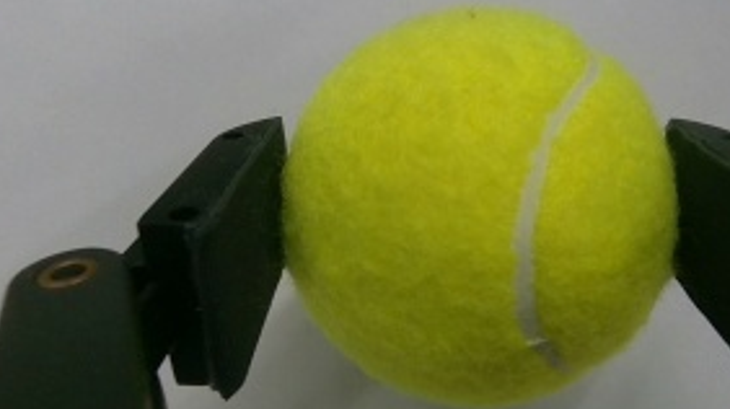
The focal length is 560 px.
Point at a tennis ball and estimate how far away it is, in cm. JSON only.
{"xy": [480, 216], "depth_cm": 8.0}
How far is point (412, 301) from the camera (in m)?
0.084
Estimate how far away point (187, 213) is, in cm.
7.9
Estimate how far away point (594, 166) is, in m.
0.084
